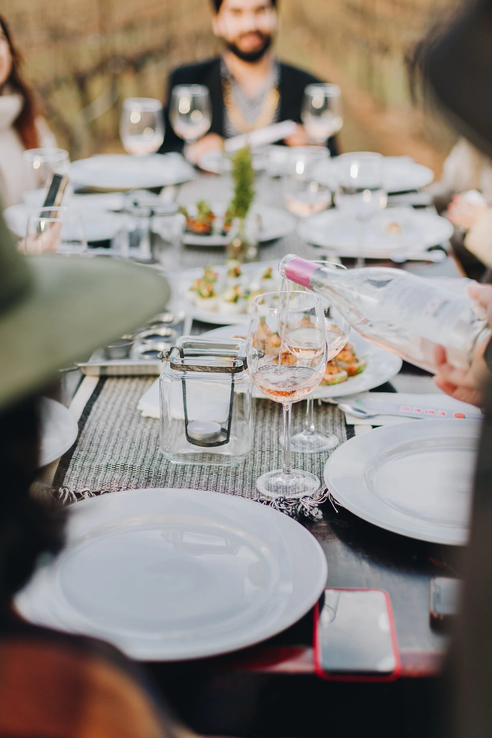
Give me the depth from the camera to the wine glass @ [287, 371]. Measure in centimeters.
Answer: approx. 121.0 centimeters
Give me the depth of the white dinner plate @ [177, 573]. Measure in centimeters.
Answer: approx. 106.4 centimeters
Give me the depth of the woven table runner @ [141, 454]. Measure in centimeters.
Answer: approx. 127.0 centimeters
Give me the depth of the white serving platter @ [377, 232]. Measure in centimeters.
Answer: approx. 202.3 centimeters
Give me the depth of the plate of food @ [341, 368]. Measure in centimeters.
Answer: approx. 141.7 centimeters
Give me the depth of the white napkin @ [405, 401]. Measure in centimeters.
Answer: approx. 137.0 centimeters
